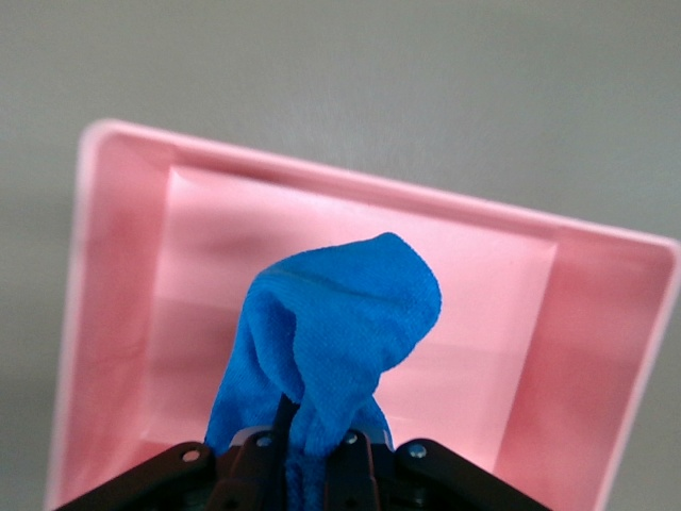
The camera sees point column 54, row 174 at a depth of 0.265 metres.
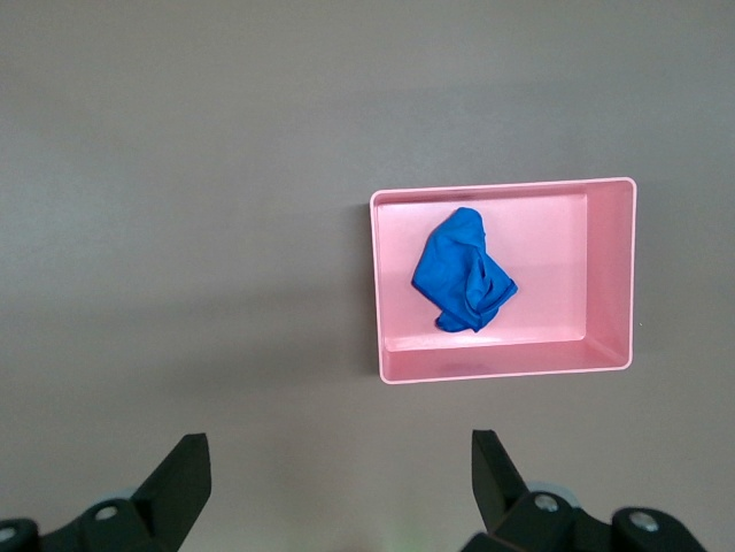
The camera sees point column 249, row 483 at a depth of 0.674 metres.
